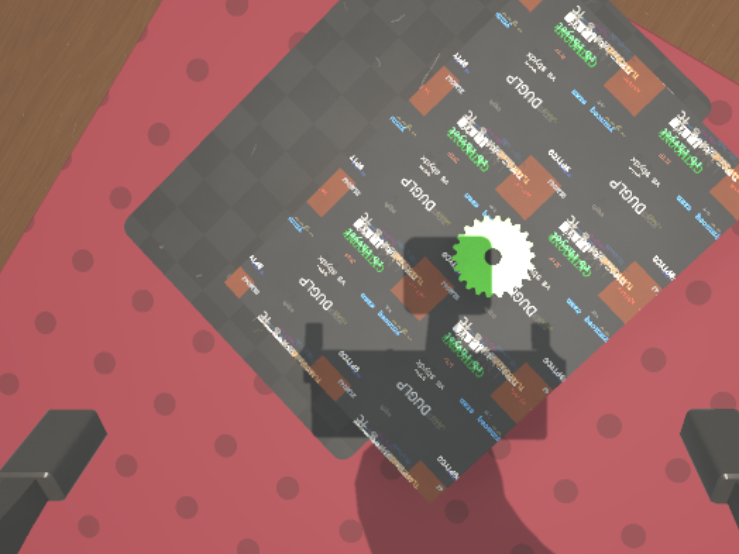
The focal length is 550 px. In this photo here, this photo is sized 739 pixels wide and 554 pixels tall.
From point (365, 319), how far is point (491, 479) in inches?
4.94

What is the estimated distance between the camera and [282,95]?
346mm

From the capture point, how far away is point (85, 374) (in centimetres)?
37.2

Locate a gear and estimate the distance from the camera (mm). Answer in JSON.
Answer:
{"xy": [499, 241], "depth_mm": 281}

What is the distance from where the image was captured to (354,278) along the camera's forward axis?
1.001ft

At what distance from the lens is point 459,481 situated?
1.073ft

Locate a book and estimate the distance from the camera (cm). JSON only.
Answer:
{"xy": [523, 158], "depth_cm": 28.7}

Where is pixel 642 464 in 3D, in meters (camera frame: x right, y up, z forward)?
(0.161, -0.110, 0.307)

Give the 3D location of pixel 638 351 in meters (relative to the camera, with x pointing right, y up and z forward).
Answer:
(0.158, -0.044, 0.307)

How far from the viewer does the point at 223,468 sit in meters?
0.355

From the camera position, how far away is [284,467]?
34.8 centimetres

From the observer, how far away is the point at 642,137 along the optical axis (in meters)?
0.276

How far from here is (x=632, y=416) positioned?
308mm
